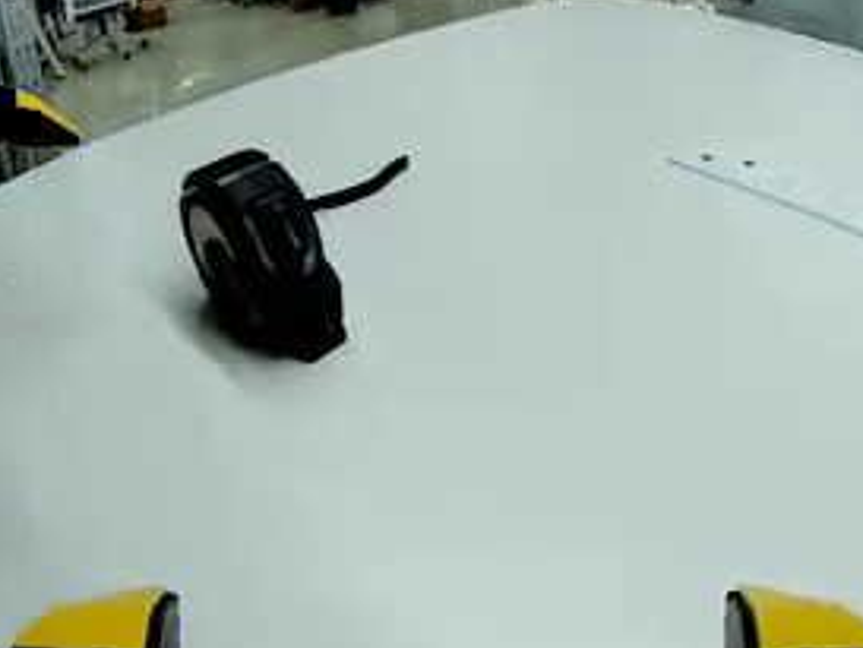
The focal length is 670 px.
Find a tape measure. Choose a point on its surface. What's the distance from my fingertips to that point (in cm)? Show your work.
Where the fingertips would meet: at (476, 590), depth ~ 12.5 cm
Tape measure: at (263, 254), depth ~ 29.3 cm
Forward = object depth - fingertip depth = 29.3 - 12.5 = 16.8 cm
Right of the fingertips ~ -9.1 cm
Down from the fingertips ~ -7.6 cm
Total distance = sqrt(forward**2 + right**2 + down**2) = sqrt(16.8**2 + (-9.1)**2 + (-7.6)**2) = 20.6 cm
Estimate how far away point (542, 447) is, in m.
0.267
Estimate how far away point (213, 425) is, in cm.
28.1
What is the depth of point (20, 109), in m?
0.309
